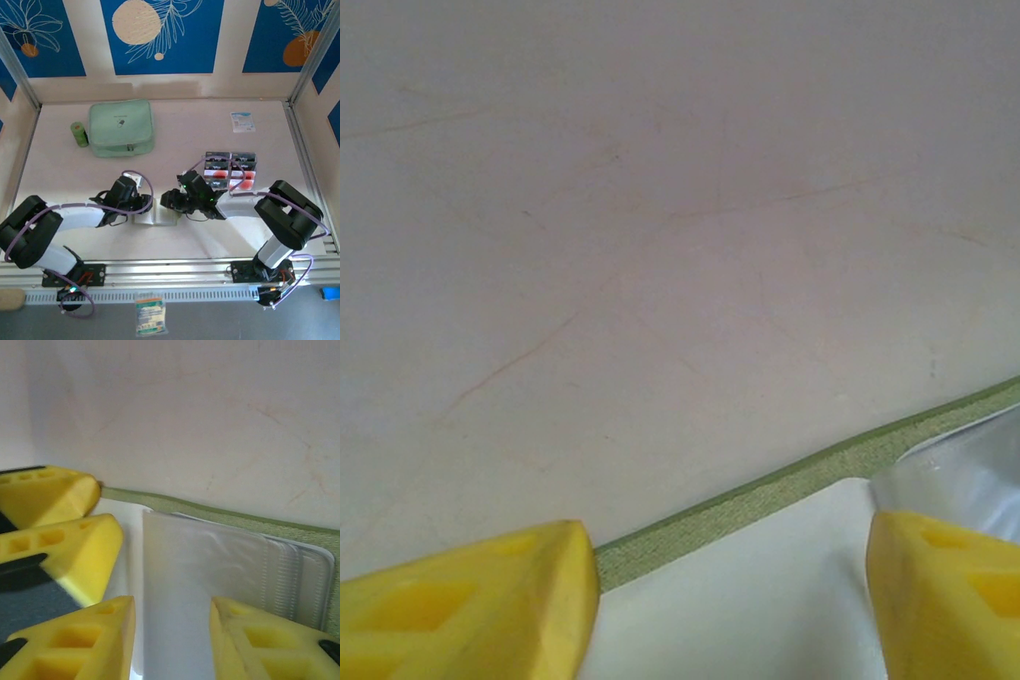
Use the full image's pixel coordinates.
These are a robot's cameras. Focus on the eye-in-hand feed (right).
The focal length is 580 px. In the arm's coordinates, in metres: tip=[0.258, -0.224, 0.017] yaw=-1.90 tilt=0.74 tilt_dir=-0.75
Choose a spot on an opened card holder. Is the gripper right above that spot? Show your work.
Opened card holder: at (858, 453)
Where the gripper would land: (712, 537)
Error right in the picture ≈ 0.029 m
Error up in the picture ≈ 0.014 m
Picture right, in the arm's axes = (cos(yaw), sin(yaw)) = (cos(-1.90), sin(-1.90)) = (-0.323, -0.946)
Picture up, in the arm's axes = (-sin(yaw), cos(yaw)) = (0.946, -0.323)
Move = error right * picture right + error up * picture up = 0.029 * (-0.323, -0.946) + 0.014 * (0.946, -0.323) = (0.004, -0.032) m
Goal = tip + move = (0.258, -0.224) + (0.004, -0.032) = (0.262, -0.256) m
Distance to move = sqrt(0.004^2 + (-0.032)^2) = 0.032 m
Lined up (within 0.02 m)? 0.032 >= 0.02, so no
